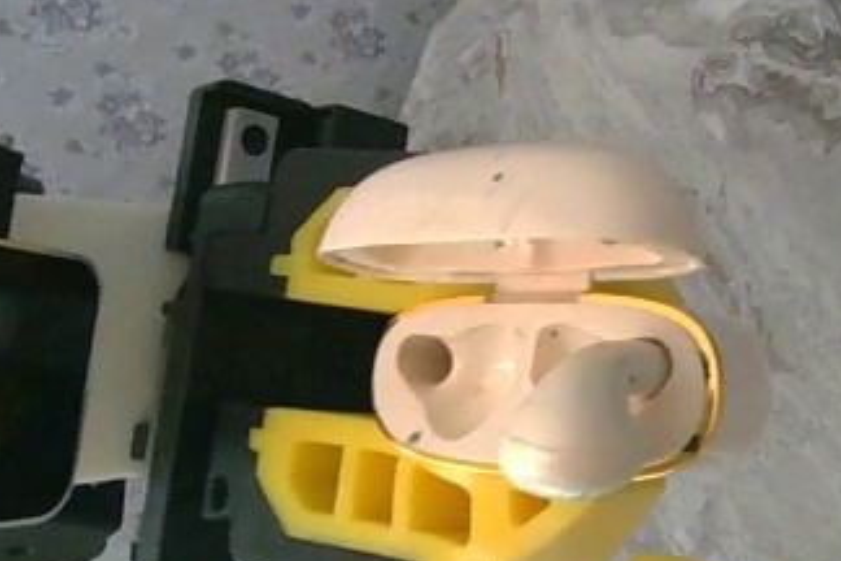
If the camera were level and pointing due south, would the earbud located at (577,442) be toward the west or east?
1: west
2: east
1: west
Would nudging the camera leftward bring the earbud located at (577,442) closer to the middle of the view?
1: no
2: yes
1: no
